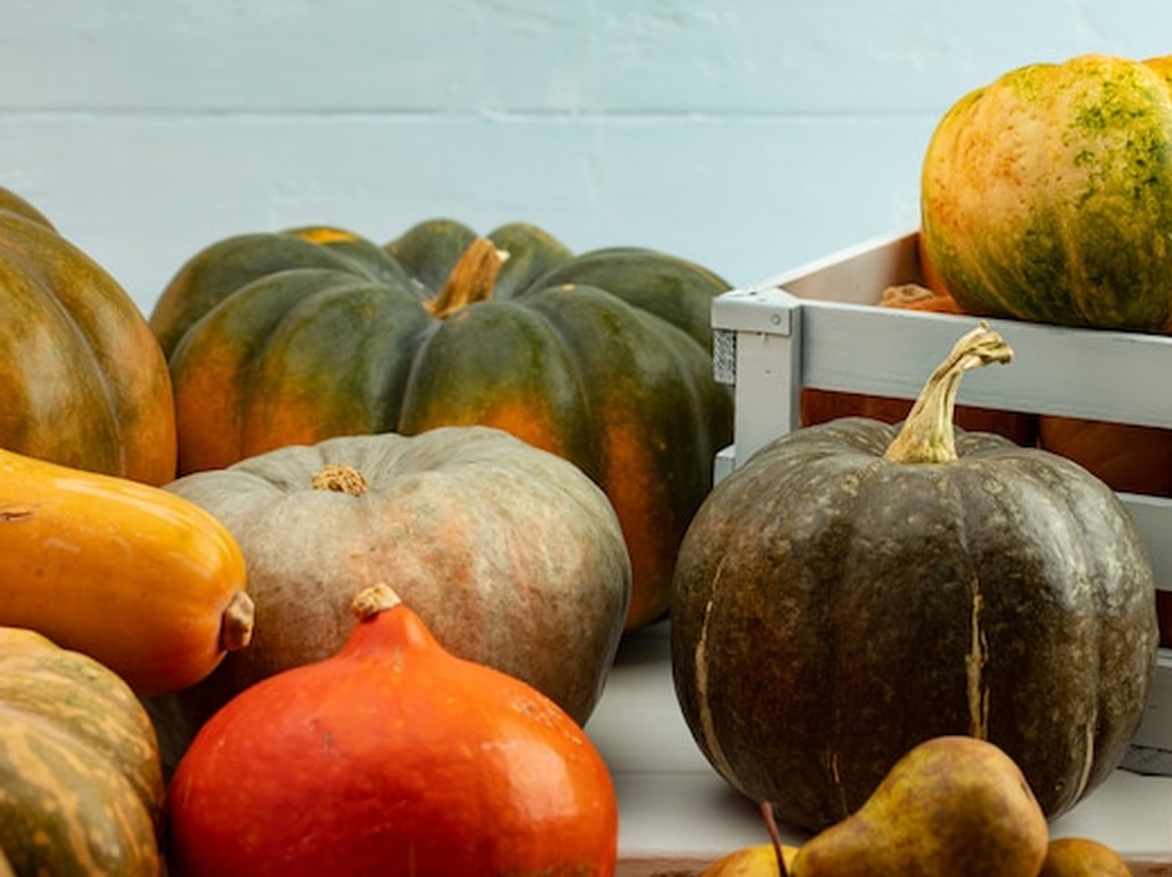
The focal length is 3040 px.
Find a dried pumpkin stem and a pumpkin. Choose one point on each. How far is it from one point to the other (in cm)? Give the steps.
Dried pumpkin stem: at (941, 401), depth: about 116.6 cm
Pumpkin: at (457, 360), depth: about 137.5 cm
Offset in the image plane: about 19.3 cm
Depth offset = 137.5 - 116.6 = 20.9 cm
Straight-line distance = sqrt(offset in the image plane^2 + depth offset^2) = sqrt(19.3^2 + 20.9^2) = 28.4 cm
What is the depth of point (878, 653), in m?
1.133
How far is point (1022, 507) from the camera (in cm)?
113.8
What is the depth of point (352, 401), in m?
1.384
